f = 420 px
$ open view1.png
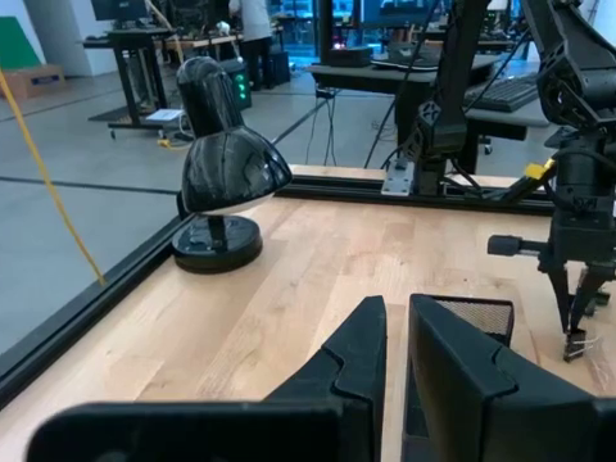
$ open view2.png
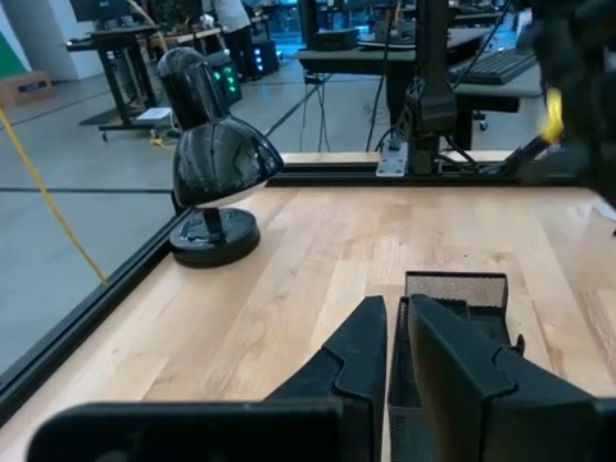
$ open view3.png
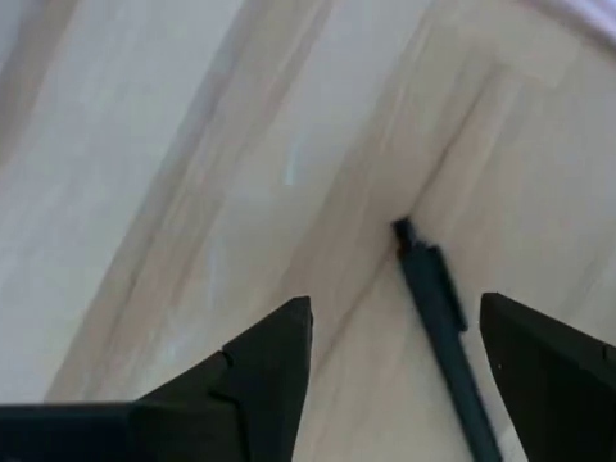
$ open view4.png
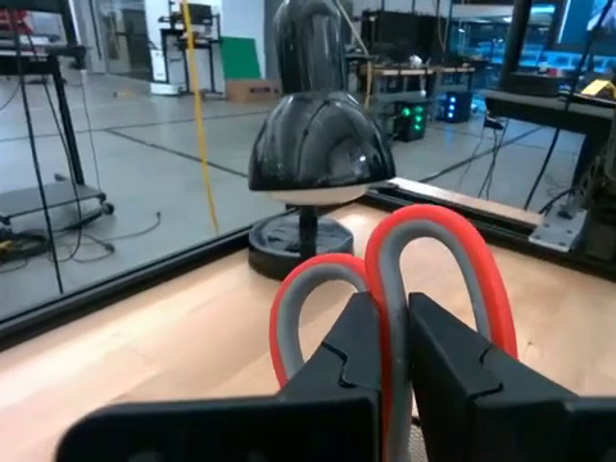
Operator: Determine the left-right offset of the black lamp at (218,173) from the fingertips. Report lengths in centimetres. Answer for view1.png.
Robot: 15.8 to the left
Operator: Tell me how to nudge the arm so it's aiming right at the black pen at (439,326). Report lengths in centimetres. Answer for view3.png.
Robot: 1.7 to the right, 1.9 down
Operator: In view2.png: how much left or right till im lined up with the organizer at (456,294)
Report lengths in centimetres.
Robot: 9.7 to the right
